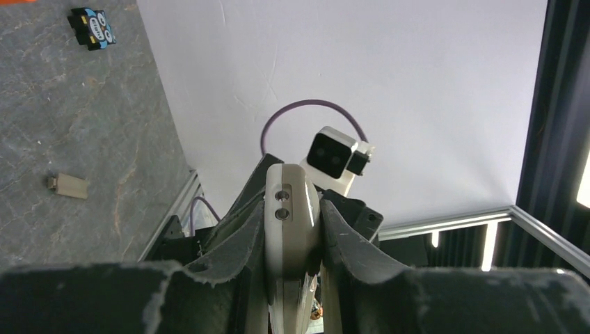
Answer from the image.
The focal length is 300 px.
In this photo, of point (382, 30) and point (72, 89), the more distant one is point (382, 30).
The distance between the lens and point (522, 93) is 78.9 centimeters.
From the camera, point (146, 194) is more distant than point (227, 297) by 48.3 centimeters.
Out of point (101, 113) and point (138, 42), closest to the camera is point (101, 113).
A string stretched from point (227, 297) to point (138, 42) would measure 68.4 centimeters.
